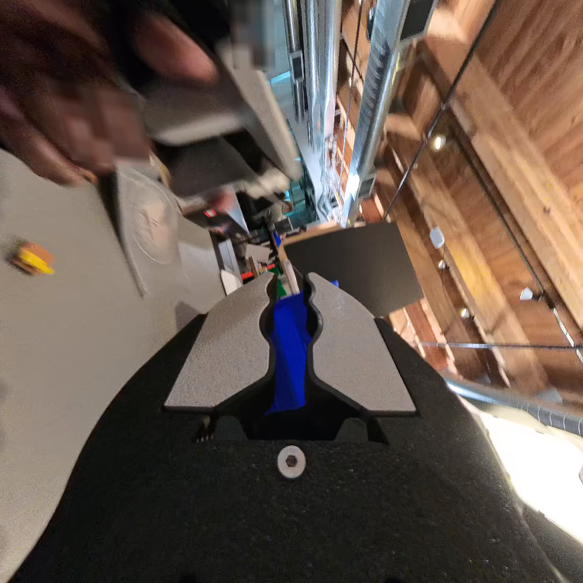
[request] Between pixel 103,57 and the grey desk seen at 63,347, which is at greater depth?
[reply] The grey desk seen at 63,347.
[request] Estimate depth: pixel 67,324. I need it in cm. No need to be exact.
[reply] 19 cm.
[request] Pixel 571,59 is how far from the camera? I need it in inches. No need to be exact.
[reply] 71 in.
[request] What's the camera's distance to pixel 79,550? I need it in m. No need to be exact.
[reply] 0.04 m.
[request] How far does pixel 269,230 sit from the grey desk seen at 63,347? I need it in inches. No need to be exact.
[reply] 169 in.
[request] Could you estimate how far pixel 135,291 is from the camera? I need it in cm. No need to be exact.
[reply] 28 cm.
